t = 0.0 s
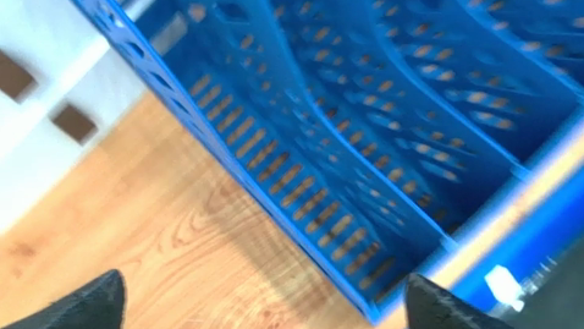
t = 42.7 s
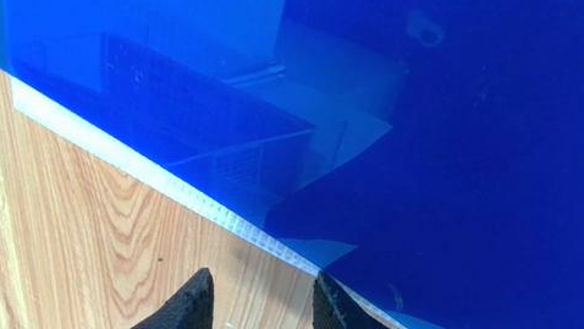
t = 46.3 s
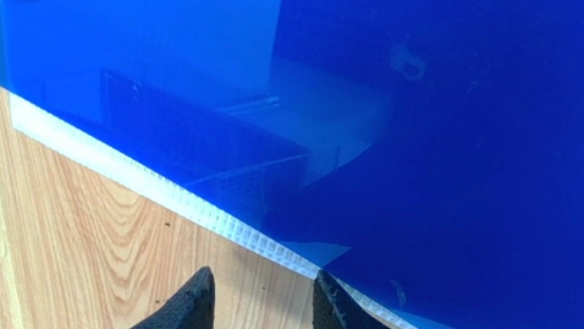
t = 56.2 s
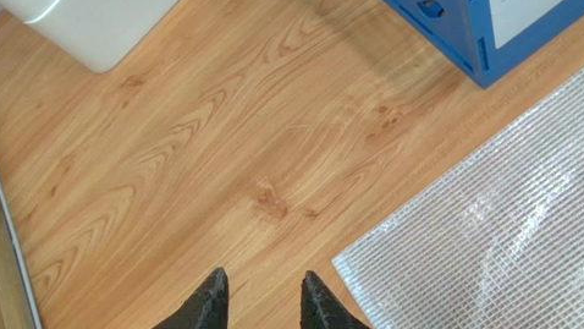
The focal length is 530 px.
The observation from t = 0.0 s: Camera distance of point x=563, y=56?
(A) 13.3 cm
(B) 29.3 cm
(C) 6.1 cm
B
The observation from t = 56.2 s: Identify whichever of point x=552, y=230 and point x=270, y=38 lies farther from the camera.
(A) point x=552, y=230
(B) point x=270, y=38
B
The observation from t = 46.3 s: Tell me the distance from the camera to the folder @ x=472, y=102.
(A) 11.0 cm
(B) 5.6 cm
A
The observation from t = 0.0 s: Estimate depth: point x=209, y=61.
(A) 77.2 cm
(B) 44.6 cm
B
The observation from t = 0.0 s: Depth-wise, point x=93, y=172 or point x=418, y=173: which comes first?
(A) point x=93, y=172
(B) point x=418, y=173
B
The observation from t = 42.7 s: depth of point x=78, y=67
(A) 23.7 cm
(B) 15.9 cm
B
